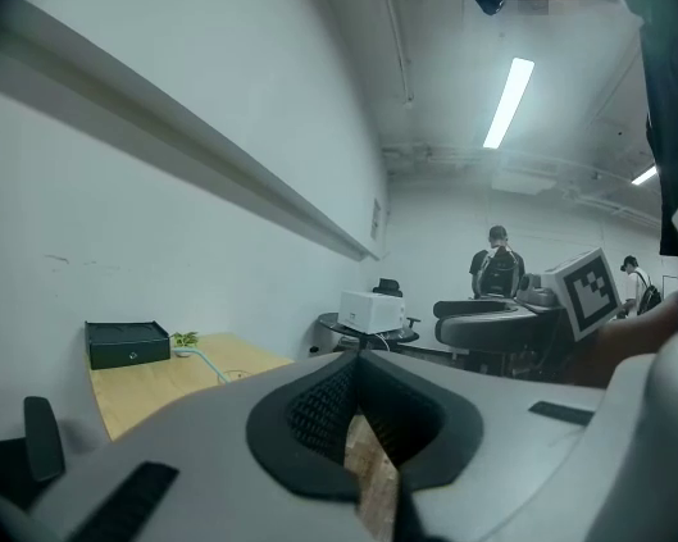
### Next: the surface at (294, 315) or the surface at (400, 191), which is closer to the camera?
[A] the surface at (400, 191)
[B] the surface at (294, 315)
[B] the surface at (294, 315)

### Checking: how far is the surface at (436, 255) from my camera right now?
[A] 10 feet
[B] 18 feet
[A] 10 feet

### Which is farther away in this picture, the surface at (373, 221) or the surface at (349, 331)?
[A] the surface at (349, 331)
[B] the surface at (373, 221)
[B] the surface at (373, 221)

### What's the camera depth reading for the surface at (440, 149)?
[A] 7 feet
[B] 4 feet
[A] 7 feet

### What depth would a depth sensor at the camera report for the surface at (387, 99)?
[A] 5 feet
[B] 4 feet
[A] 5 feet

